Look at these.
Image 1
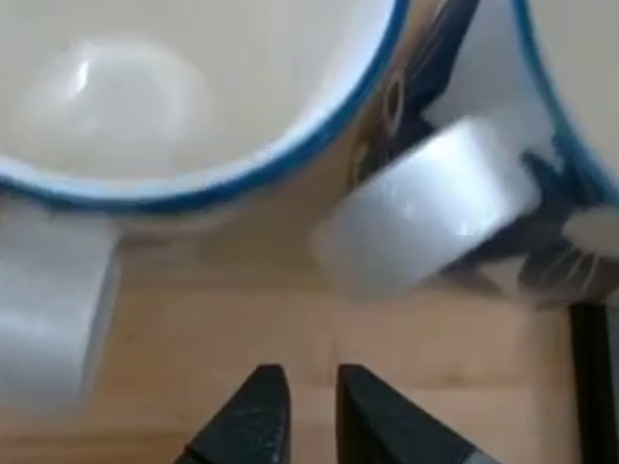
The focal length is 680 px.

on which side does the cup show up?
right
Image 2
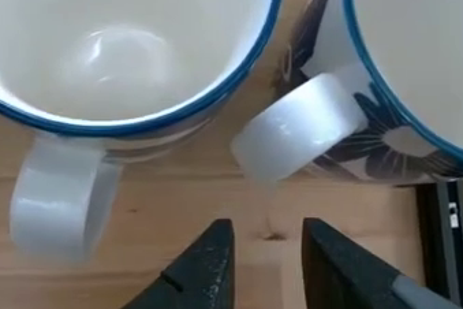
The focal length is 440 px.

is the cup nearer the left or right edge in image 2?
left
